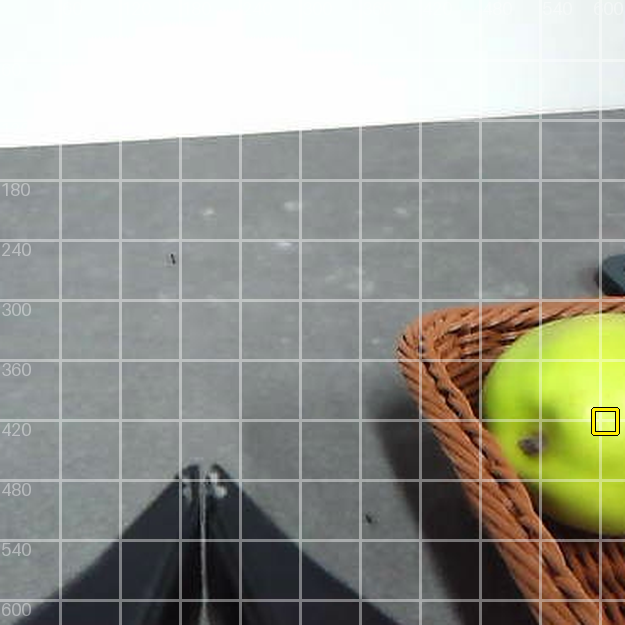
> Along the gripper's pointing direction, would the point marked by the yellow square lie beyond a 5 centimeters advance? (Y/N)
Y
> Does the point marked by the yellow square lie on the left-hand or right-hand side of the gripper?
Right for the point marked by the yellow square.
